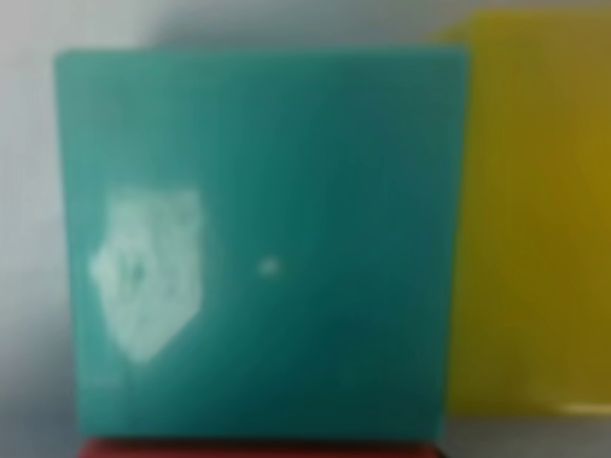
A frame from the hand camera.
Query: What is the distance between the camera and the teal cube seen at column 263, row 198? Answer in millimeters.
Result: About 85 millimetres
Query: Check whether the width of the teal cube seen at column 263, row 198 is under 65 millimetres. Answer yes or no.
Result: Yes
